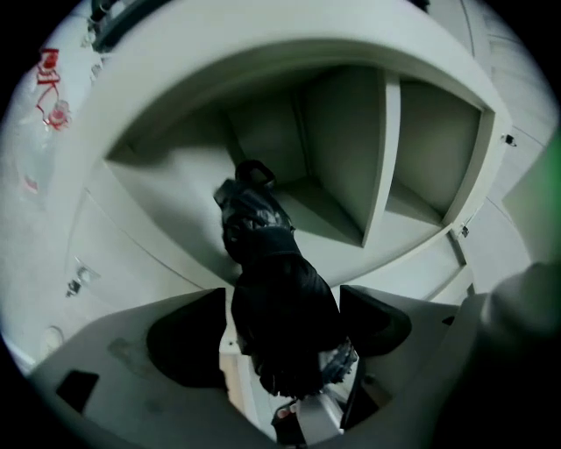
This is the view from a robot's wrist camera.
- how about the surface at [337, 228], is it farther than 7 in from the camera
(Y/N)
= Y
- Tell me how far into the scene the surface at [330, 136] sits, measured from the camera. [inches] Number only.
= 8.5
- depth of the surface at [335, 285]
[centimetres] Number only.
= 19.6
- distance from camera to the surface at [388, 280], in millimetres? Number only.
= 177
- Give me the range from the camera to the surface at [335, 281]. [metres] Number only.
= 0.204
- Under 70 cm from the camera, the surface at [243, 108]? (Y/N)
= Y
